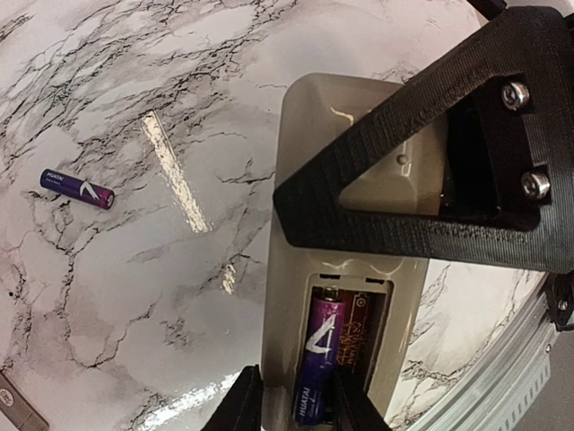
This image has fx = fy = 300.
alignment move for the purple battery @ (86, 192)? Use centimetres. Use signs: + is right and down. (-10.1, -4.9)
